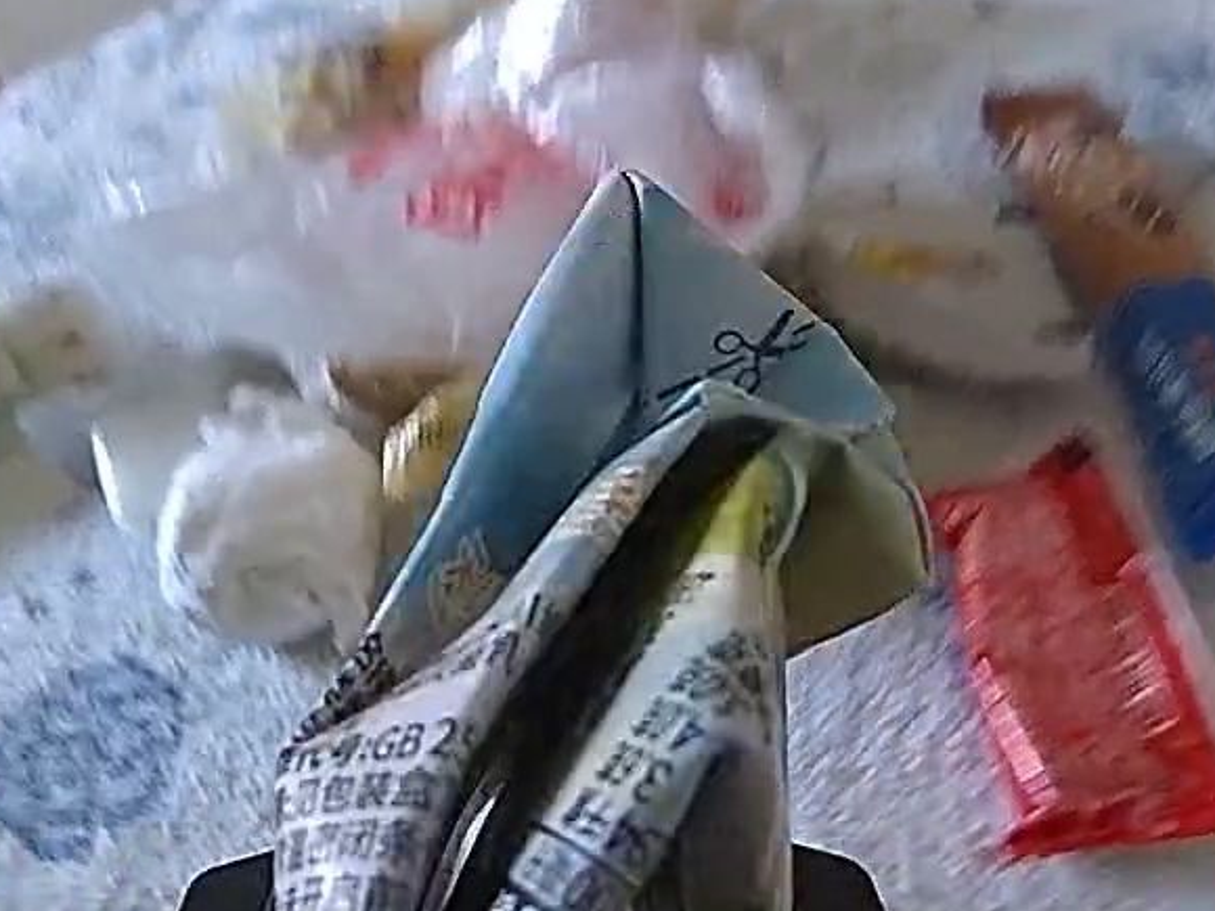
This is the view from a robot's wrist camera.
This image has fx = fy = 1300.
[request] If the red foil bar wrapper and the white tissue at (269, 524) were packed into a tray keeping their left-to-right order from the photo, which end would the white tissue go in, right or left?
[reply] Left
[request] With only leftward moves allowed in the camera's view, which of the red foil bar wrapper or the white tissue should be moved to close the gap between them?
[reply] The red foil bar wrapper
